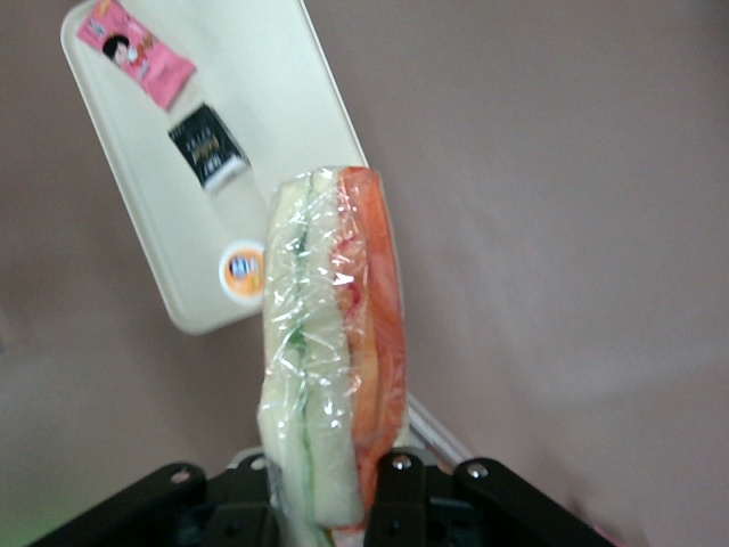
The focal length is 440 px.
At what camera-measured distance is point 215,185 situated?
459 mm

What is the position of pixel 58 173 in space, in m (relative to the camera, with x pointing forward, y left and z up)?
(0.502, 0.359, 0.116)

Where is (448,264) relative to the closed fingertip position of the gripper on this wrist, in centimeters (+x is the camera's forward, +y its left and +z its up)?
(29.7, -9.1, 6.3)

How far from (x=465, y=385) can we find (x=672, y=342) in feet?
0.679

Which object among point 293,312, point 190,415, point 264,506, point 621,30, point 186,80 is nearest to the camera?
point 264,506

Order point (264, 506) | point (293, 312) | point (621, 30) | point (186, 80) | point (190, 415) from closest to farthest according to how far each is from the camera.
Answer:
point (264, 506)
point (293, 312)
point (621, 30)
point (186, 80)
point (190, 415)

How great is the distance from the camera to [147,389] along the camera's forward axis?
0.508 meters

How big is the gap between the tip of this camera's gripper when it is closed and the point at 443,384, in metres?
0.325

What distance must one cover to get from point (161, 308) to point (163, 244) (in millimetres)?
73

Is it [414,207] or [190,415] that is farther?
[190,415]

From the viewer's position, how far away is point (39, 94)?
1.634 feet

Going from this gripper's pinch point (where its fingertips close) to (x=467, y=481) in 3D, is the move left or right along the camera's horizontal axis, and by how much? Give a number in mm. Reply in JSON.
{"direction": "right", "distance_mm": 33}

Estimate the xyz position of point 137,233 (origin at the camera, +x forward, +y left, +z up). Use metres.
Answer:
(0.489, 0.260, 0.046)

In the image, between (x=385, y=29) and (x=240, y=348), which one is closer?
(x=385, y=29)

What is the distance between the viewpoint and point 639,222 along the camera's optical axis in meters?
0.425

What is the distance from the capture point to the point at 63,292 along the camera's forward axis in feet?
1.683

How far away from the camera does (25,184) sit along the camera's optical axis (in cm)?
50.9

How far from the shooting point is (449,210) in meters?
0.448

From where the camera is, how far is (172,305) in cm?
49.3

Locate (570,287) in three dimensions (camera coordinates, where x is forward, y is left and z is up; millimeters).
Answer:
(438, -201, -14)

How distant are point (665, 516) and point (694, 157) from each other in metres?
0.358

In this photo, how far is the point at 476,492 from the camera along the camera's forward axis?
0.097 m

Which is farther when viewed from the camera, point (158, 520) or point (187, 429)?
point (187, 429)

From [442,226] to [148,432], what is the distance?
41.3 cm

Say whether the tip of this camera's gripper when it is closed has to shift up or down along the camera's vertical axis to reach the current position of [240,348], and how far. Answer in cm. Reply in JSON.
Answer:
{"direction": "down", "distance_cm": 2.9}

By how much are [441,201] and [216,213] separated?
0.242 meters

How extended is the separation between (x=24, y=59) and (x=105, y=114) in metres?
0.118
